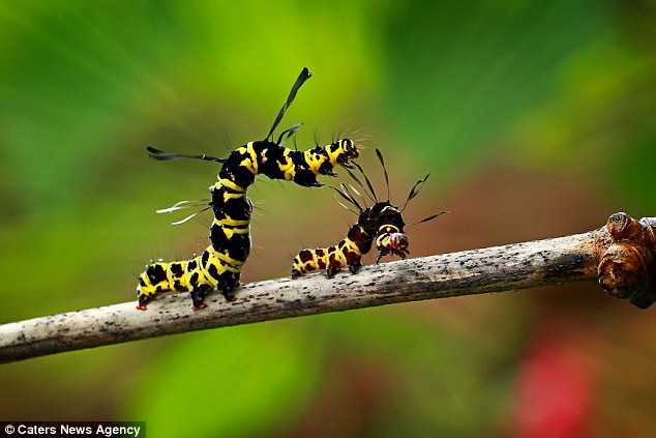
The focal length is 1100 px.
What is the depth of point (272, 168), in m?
0.138
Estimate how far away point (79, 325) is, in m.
0.143
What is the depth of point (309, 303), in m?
0.130
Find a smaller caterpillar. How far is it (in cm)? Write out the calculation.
Location: (362, 232)
Endpoints: (292, 278), (426, 178)
Apparent size = √((426 - 292)² + (278 - 178)²) = 167 px
Real size ≈ 2.1 cm
Distance from the camera = focal length · real size / apparent size = 1100 · 2.1 / 167 = 13.8 cm
